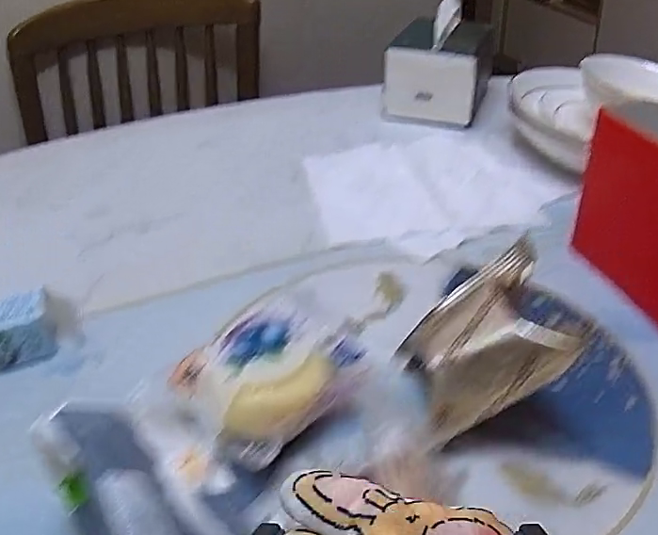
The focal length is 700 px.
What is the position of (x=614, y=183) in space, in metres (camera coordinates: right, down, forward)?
(0.179, -0.058, 0.422)

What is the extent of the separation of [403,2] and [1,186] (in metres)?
1.06

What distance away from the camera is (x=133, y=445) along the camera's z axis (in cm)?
25.0

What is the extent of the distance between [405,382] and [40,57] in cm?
106.2

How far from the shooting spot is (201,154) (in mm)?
609

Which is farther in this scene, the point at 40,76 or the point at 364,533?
the point at 40,76

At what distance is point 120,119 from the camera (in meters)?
1.28

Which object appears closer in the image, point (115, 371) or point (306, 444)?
point (306, 444)

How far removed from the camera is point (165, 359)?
38.5 cm

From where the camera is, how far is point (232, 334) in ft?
1.08

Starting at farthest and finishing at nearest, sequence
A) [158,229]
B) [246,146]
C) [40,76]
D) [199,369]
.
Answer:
[40,76] → [246,146] → [158,229] → [199,369]

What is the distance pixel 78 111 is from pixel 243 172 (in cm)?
80.2

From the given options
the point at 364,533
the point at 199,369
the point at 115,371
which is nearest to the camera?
the point at 364,533

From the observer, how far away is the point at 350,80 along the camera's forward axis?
1.46m

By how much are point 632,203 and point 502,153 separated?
8.46 inches

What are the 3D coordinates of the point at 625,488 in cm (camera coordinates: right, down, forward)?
(14.0, 10.2, 30.1)

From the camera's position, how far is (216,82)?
1266 mm

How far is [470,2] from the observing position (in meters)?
3.21

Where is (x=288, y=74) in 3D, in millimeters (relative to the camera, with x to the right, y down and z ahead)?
(-86, -391, 1397)

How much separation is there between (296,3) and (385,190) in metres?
0.92

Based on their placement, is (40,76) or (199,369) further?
(40,76)

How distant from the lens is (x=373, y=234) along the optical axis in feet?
1.61

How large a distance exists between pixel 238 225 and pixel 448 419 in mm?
242
